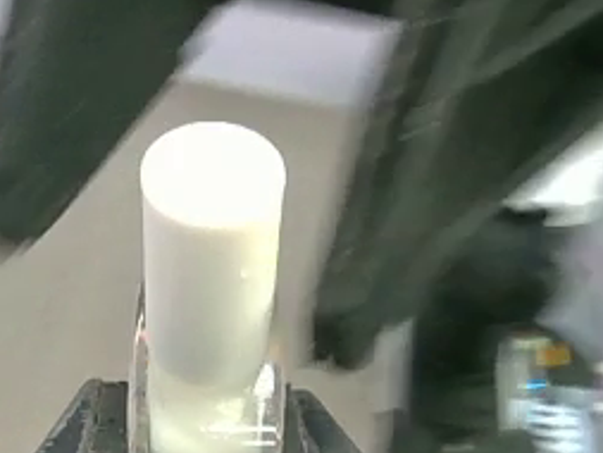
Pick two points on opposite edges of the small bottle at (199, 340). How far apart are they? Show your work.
Real size ~ 1.8 cm
Edges: (134, 340), (272, 340)
Apparent size = 272 - 134 = 138 px
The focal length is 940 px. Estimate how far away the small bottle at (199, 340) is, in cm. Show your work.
Depth = focal length * real size / apparent size = 940 * 1.8 / 138 = 12.3 cm
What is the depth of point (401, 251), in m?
0.107
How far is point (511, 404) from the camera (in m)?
0.591
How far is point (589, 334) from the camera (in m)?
0.647
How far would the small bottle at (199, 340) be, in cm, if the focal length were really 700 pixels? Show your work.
Depth = focal length * real size / apparent size = 700 * 1.8 / 138 = 9.1 cm
